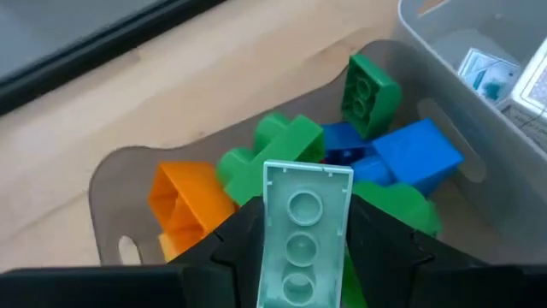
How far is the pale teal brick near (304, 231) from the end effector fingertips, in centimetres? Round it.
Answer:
1 cm
